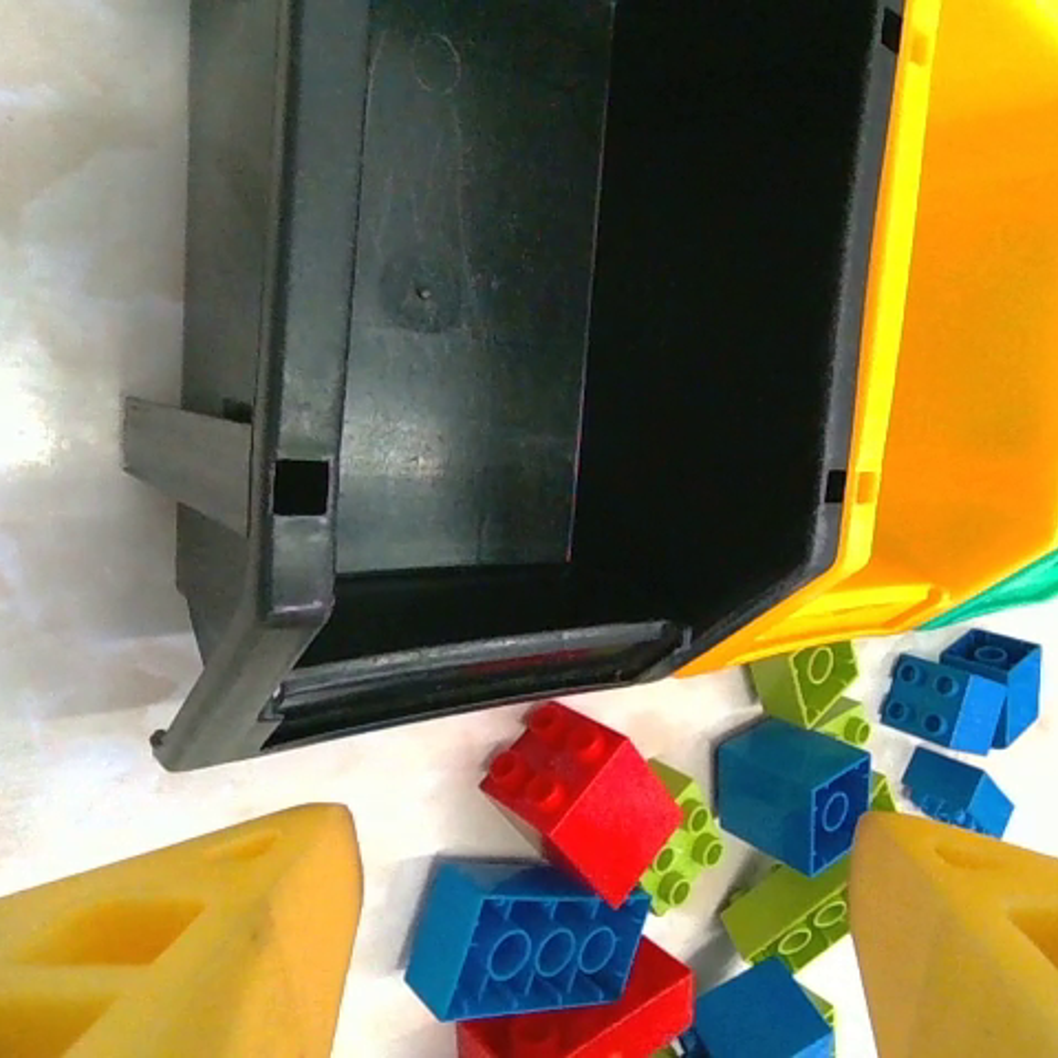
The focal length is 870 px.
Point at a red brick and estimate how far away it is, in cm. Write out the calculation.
Position in the image: (580, 796)
Edges: (516, 738), (655, 854)
Span in pixels = √((655 - 516)² + (854 - 738)²) = 181 px
Real span ≈ 4.9 cm
Depth = focal length · real span / span in pixels = 870 · 4.9 / 181 = 23.6 cm
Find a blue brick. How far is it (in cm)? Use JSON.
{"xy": [527, 937], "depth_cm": 22.0}
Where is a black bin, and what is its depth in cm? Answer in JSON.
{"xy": [461, 309], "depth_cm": 20.2}
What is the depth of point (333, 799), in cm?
20.5
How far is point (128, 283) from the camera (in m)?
0.159
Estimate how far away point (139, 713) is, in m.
0.173
